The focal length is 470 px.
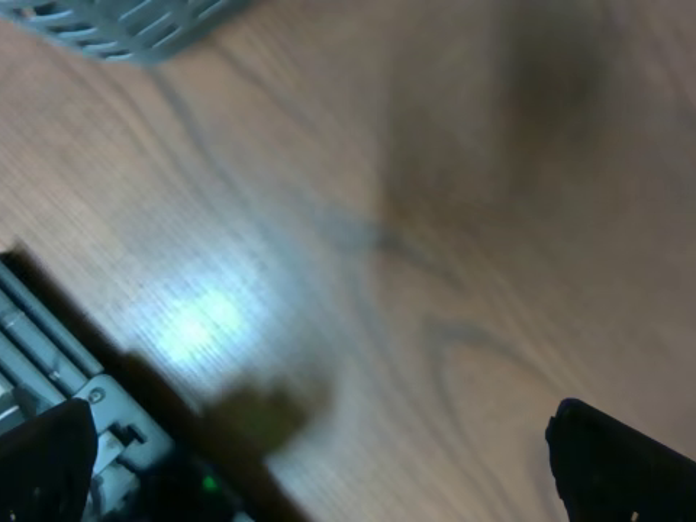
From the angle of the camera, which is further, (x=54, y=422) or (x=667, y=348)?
(x=667, y=348)

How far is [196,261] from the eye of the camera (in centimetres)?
31.7

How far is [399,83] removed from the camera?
1.029 ft

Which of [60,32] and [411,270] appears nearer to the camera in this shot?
[60,32]

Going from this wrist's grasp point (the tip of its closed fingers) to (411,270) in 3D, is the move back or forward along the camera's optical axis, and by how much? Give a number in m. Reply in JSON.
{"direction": "forward", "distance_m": 0.226}

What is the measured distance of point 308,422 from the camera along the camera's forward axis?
32.6 centimetres

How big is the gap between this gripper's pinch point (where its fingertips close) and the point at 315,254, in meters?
0.228

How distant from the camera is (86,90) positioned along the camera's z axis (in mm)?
308

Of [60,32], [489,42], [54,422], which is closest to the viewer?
[54,422]

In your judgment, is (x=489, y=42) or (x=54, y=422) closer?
(x=54, y=422)

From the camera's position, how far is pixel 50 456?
0.254ft

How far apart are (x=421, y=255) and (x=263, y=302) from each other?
0.112 meters

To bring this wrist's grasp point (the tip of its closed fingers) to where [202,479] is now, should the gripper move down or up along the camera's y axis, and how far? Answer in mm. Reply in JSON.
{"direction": "down", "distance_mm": 106}

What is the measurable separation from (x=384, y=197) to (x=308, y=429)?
0.168 m

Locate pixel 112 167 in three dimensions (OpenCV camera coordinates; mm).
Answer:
(-162, -64, 312)

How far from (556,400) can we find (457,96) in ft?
0.710

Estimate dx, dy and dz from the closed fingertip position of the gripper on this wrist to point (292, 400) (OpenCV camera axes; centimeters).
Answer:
(-3.2, 6.3, 23.0)

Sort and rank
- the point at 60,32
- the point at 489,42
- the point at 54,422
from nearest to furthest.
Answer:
the point at 54,422, the point at 60,32, the point at 489,42

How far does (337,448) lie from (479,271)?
0.513ft

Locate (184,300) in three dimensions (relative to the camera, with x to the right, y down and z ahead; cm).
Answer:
(-11.3, 2.7, 31.9)

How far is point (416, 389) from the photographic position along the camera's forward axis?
1.070 ft

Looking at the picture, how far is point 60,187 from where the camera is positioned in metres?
0.312

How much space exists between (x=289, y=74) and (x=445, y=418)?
0.840ft

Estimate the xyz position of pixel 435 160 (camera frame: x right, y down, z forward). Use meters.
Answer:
(0.058, -0.067, 0.317)

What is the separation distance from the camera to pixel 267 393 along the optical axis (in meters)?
0.324

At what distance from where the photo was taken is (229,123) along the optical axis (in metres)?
0.312

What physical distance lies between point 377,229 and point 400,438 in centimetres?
14.5
